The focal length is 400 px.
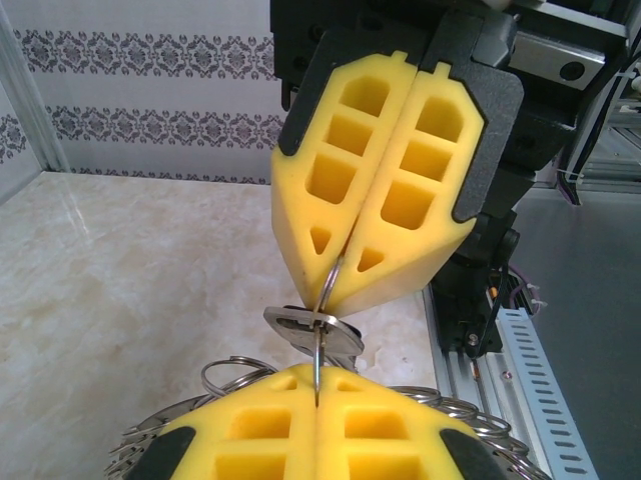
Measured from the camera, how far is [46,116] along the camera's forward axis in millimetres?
776

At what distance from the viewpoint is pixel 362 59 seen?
102 mm

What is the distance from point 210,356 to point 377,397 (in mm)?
401

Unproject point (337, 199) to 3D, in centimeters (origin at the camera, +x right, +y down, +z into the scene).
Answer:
(0.6, -1.1, 10.2)

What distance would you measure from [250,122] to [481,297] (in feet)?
1.671

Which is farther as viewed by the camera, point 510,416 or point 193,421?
point 510,416

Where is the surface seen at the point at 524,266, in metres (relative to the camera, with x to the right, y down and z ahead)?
(0.304, 0.034, 0.566)

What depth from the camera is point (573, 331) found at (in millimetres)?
474

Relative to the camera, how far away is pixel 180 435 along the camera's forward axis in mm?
63

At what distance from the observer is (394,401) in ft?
0.242

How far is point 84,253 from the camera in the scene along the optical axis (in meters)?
0.580

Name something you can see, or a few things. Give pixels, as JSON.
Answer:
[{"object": "thin silver wire keyring", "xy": [331, 281]}]

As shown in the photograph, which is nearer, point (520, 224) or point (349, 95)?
point (349, 95)

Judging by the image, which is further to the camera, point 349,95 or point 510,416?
point 510,416

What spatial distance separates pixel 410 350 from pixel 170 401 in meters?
0.264

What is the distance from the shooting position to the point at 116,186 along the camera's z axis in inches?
28.76

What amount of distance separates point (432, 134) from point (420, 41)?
25 millimetres

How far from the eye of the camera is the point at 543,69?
0.117 metres
